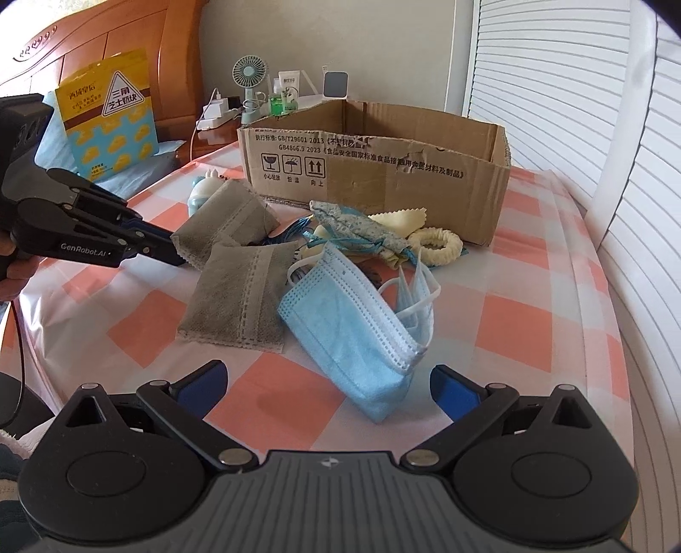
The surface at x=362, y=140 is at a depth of 23 cm.
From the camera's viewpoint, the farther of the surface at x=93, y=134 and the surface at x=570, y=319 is the surface at x=93, y=134.
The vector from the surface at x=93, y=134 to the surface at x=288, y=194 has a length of 67 cm.
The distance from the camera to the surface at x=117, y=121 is 58 cm.
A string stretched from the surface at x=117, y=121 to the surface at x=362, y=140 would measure 72 cm.
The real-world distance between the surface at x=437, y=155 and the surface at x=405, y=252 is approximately 8 cm.
